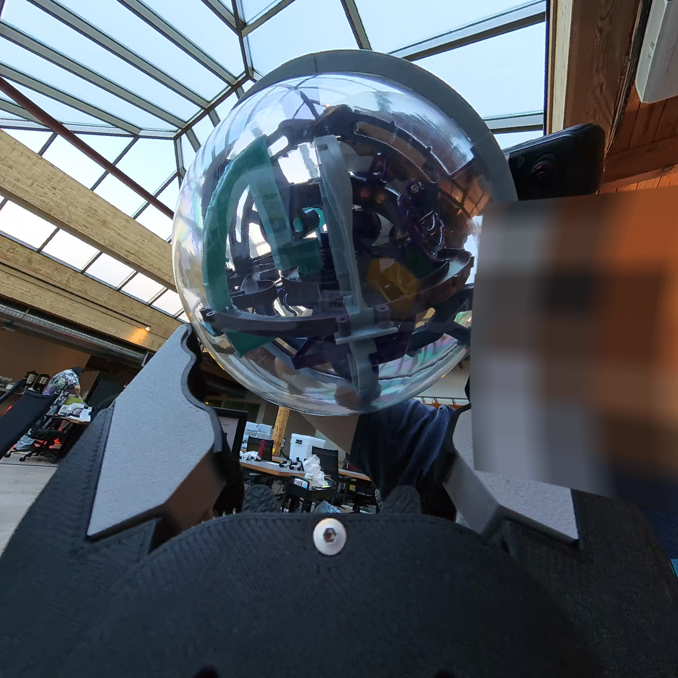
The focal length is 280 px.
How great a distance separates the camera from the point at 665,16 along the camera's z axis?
1.049m

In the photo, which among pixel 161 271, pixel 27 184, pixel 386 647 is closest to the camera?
pixel 386 647

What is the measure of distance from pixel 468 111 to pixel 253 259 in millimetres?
100

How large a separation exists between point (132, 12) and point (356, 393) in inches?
228.56

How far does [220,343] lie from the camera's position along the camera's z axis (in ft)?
0.393

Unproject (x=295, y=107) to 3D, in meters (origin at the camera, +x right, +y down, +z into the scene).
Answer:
(-0.016, -0.085, 0.104)

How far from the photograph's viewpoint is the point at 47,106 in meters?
4.573

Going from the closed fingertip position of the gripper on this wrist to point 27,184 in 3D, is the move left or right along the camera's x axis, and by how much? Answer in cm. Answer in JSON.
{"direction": "left", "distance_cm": 333.5}

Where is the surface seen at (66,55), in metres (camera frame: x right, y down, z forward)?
(-3.763, -3.904, 3.924)

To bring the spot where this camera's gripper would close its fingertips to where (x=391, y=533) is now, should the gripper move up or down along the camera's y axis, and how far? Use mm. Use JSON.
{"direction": "down", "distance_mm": 49}

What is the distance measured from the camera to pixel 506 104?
9.194 ft

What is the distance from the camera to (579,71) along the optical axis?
4.607 feet

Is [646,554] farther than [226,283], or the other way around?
[226,283]

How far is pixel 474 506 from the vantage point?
2.50 inches

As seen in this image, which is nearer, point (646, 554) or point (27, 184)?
point (646, 554)

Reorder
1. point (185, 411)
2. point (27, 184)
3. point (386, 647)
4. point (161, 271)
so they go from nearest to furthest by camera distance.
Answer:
point (386, 647) → point (185, 411) → point (27, 184) → point (161, 271)

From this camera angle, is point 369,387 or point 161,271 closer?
point 369,387

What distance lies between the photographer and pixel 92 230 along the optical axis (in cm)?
348.4

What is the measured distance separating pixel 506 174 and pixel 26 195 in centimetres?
472.5

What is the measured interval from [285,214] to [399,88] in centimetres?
6.7

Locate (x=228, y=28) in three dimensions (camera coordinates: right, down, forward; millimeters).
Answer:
(-1465, -4113, 3763)

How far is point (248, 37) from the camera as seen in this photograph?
3.898 metres

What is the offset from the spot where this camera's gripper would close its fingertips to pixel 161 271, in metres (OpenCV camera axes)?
(-2.569, -0.958, 3.958)

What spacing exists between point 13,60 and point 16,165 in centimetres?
246.5

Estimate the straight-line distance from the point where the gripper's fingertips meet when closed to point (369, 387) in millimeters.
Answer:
50

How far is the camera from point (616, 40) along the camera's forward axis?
1.293 m

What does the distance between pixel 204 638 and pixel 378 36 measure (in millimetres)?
4354
